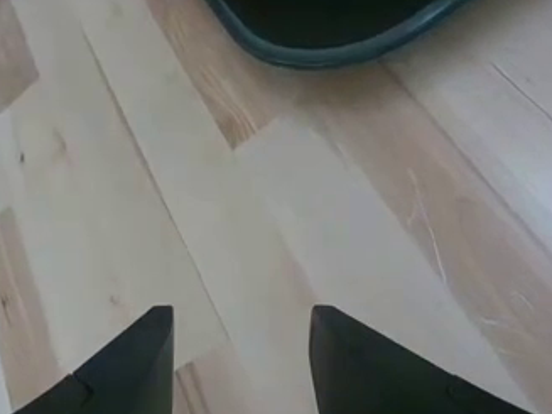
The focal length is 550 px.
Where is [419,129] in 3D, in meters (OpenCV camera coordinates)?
(0.058, -0.032, 0.240)

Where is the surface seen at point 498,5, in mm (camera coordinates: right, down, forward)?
(90, -82, 244)

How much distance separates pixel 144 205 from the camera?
0.284m

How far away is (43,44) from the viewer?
36.3cm

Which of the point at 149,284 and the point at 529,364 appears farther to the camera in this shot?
the point at 149,284

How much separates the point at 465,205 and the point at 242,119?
0.112 metres

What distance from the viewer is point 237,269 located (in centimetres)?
25.1

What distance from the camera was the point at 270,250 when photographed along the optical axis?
248 mm

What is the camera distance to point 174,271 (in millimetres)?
263

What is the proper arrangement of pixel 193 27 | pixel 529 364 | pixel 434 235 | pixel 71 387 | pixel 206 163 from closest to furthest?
pixel 71 387 → pixel 529 364 → pixel 434 235 → pixel 206 163 → pixel 193 27

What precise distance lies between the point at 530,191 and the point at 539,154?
0.048ft

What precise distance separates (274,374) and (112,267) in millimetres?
106

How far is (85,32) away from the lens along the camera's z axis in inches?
13.70

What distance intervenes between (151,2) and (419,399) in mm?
315

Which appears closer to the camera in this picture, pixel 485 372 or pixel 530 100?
pixel 485 372

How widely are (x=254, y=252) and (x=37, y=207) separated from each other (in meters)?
0.150

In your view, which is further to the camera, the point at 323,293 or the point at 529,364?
the point at 323,293

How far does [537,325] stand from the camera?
20.0 centimetres

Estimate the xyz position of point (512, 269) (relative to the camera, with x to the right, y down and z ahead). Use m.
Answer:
(0.083, 0.023, 0.209)

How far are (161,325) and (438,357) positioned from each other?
0.473 feet

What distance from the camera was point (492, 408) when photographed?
2.70 inches

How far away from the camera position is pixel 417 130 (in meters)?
0.240

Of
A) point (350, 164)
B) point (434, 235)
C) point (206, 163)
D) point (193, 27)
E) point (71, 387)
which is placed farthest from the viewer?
point (193, 27)
